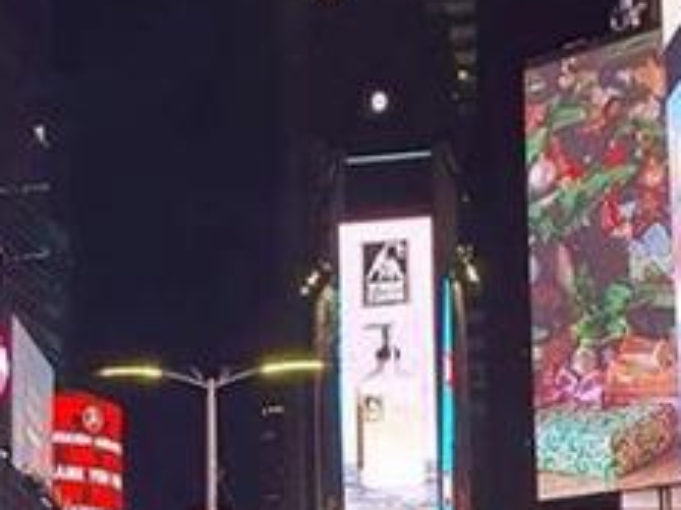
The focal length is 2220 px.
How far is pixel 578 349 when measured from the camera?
65.3 m

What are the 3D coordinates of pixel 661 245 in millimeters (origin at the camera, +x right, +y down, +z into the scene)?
(9096, -242, 63723)

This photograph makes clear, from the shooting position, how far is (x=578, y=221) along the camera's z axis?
65.3 metres

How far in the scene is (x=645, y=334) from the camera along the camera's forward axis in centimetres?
6424

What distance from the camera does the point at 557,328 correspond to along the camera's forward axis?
6564 centimetres

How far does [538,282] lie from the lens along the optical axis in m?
66.3

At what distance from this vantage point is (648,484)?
64.6m

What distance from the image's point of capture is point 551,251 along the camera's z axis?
216 feet

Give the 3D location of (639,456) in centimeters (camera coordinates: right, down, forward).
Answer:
(862, 582, 6430)

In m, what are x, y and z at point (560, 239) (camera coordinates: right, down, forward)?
(6.42, -0.43, 65.46)

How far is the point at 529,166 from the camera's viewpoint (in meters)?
68.2

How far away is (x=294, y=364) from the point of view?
124ft
